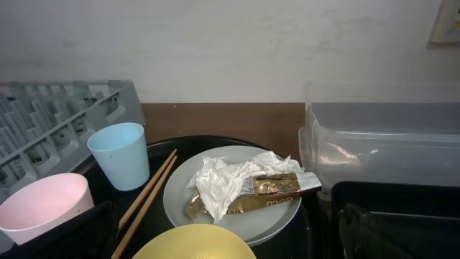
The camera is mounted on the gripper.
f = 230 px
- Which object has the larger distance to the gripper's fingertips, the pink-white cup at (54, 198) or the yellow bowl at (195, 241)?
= pink-white cup
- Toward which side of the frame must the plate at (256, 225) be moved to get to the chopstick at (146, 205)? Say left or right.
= left
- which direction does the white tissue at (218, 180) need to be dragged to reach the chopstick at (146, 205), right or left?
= left
